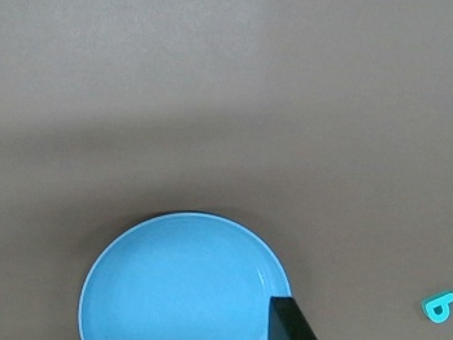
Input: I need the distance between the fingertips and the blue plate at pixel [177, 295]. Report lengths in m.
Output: 0.334 metres
